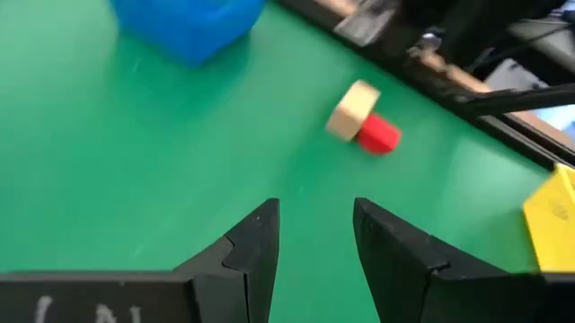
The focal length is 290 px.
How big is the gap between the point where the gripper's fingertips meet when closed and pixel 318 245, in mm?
106

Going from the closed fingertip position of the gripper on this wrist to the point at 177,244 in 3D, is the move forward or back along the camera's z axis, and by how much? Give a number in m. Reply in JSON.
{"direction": "forward", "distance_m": 0.066}

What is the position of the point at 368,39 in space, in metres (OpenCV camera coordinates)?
(0.108, -0.172, 0.396)

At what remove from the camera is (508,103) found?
37.1cm

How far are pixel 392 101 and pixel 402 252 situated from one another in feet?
1.063

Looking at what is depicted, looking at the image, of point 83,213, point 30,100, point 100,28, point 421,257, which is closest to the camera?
point 421,257

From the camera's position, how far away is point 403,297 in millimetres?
69

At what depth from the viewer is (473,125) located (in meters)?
0.395

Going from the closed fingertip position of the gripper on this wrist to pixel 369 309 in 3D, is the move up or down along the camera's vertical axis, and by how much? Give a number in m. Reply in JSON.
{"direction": "down", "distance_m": 0.077}

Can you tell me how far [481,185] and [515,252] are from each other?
0.076m

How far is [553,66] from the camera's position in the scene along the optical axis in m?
0.582

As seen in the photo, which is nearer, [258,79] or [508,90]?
[258,79]

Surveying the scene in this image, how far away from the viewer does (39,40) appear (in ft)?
0.760

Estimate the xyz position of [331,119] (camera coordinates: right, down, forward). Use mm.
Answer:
(40, -43, 282)

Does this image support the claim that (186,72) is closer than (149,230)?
No

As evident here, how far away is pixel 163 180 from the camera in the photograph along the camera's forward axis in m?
0.197

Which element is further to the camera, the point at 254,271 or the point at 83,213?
the point at 83,213

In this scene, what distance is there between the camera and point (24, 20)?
24.0 centimetres

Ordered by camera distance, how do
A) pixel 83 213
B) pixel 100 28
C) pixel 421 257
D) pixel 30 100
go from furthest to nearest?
pixel 100 28, pixel 30 100, pixel 83 213, pixel 421 257

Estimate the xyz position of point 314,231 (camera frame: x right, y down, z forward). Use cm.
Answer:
(1.8, 4.9, 21.3)

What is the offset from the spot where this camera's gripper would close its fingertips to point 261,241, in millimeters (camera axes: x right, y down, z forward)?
(-17, 0, -38)

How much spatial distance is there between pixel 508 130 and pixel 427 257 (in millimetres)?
425

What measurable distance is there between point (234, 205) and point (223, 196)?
11 mm

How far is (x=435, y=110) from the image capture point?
15.15 inches

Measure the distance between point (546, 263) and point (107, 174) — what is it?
364mm

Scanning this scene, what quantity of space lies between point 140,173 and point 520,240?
0.348 m

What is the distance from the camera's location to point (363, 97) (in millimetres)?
291
